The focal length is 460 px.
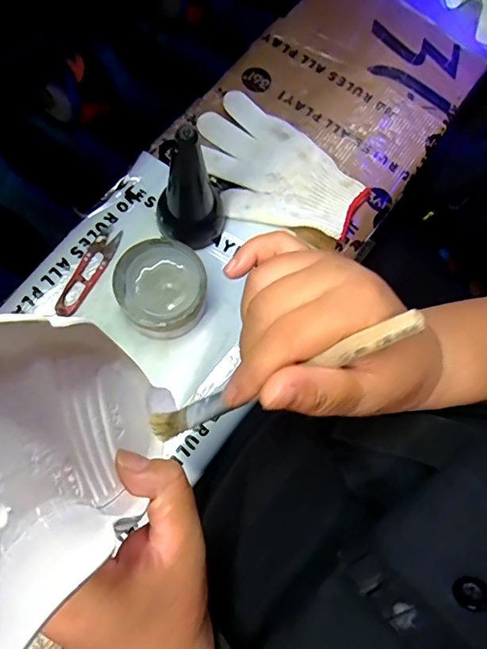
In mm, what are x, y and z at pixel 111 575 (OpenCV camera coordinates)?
(-53, 100, 186)

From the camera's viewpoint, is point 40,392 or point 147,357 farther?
point 147,357

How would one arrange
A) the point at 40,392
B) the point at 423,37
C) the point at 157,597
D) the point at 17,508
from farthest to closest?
the point at 423,37 > the point at 157,597 > the point at 40,392 > the point at 17,508

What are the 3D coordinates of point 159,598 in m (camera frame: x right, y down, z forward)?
(-0.036, 0.117, 0.198)

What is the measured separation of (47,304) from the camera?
1.453ft

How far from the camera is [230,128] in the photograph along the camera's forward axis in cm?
51.4

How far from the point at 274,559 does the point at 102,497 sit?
0.477 ft

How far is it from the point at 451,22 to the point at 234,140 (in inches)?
13.93

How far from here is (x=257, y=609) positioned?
26.2cm

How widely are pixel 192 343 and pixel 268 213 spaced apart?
163 mm

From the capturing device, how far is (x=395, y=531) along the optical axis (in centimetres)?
19.5

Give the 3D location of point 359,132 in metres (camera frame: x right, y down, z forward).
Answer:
(0.136, -0.223, 0.542)

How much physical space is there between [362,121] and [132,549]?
0.515 metres

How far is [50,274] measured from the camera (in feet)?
1.484

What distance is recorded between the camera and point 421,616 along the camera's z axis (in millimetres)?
163

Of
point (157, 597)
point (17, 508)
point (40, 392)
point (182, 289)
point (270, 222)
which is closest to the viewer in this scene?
point (17, 508)

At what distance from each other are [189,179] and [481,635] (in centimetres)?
36.6

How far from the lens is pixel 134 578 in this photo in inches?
7.61

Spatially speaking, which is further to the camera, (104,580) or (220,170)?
(220,170)

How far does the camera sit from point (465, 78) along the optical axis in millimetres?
595

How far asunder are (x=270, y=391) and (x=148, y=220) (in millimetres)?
342

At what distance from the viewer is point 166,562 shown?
0.674 ft

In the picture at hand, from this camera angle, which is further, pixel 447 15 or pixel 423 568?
pixel 447 15
